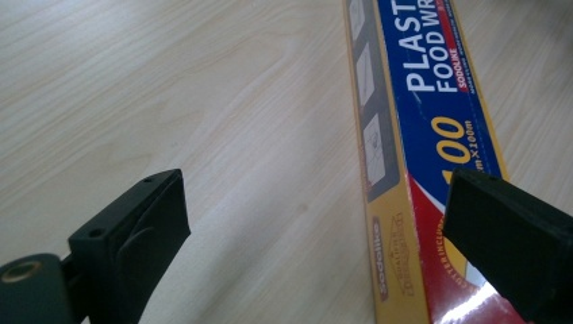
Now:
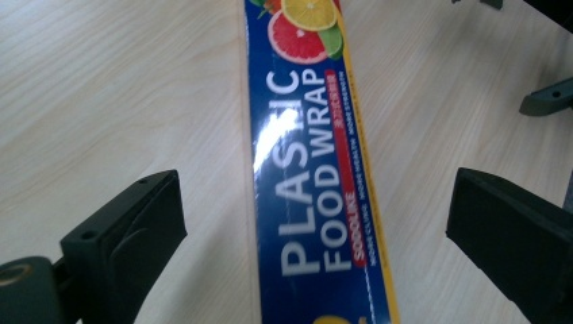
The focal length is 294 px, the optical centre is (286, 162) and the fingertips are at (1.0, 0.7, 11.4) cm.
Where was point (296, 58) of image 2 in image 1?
out of view
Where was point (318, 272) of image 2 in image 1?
[433, 91]
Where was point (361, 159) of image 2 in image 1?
[458, 34]
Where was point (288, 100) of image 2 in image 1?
out of view
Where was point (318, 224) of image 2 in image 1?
[431, 64]
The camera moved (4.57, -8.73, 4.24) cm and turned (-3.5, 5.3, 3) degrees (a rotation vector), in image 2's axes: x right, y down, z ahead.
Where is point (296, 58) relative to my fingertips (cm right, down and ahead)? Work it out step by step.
Match in image 1: out of view, so can't triangulate
Depth by eye ≈ 13.6 cm
Right of the camera = (x - centre x) · depth / focal length = (296 - 286) · 13.6 / 294 = 0.5 cm
Down from the camera = (y - centre y) · depth / focal length = (58 - 162) · 13.6 / 294 = -4.8 cm
Offset = (right, down, depth) - fingertips = (0.5, -4.8, 13.6) - (1.0, 0.7, 11.4) = (-0.5, -5.5, 2.2) cm
Between the fingers? no
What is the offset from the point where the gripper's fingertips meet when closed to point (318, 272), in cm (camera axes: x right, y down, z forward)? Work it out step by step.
Match in image 1: (433, 91)
Lens distortion: small
Corrected for the turn = (433, 91) rotated by (3.5, -5.3, -3) degrees = (398, 68)
Parallax in y = 68 - 272 = -204 px
Pixels from centre = 68 - 162 = -94 px
Depth = (focal length · move down - pixels from centre · move ahead) / parallax = (294 · (-8.73) - (-94) · 4.24) / (-204) = (-2566.62 - (-398.56)) / (-204) = -2168.06 / (-204) = 10.6 cm
Right of the camera = (x - centre x) · depth / focal length = (318 - 286) · 10.6 / 294 = 1.2 cm
Down from the camera = (y - centre y) · depth / focal length = (272 - 162) · 10.6 / 294 = 4.0 cm
Offset = (right, down, depth) - fingertips = (1.2, 4.0, 10.6) - (1.0, 0.7, 11.4) = (0.2, 3.3, -0.8) cm
Between the fingers? no
